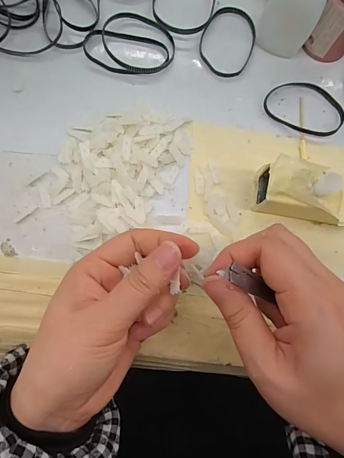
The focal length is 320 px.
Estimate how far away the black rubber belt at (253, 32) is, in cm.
28.8
